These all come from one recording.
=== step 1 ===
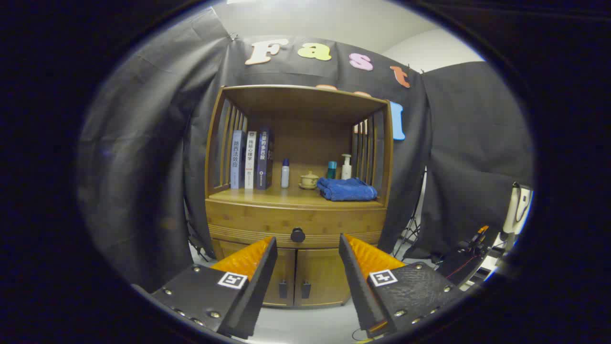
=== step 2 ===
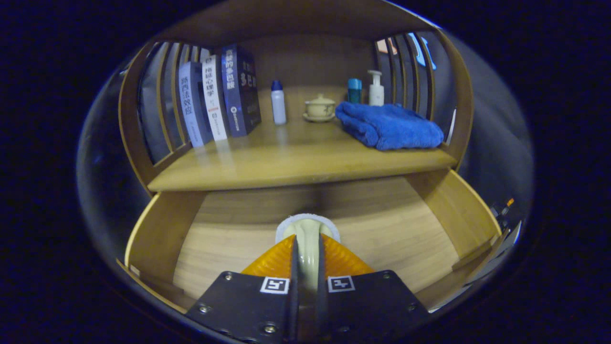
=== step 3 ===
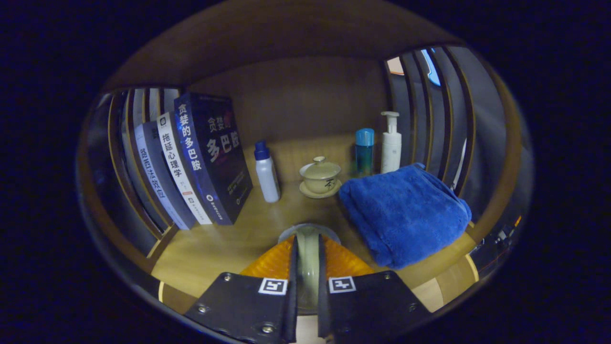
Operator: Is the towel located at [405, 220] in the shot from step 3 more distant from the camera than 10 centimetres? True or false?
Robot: True
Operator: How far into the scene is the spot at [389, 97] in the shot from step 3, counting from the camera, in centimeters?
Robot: Roughly 30.3 centimetres
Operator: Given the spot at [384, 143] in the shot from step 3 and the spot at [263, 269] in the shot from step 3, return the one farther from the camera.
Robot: The spot at [384, 143] in the shot from step 3
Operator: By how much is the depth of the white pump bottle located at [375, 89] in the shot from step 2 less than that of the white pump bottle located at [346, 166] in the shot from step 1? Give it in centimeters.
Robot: 36.1 centimetres
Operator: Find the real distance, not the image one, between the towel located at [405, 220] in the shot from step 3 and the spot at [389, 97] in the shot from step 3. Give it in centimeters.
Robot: Roughly 33.6 centimetres
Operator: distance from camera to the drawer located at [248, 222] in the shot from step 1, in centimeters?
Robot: Roughly 38.4 centimetres
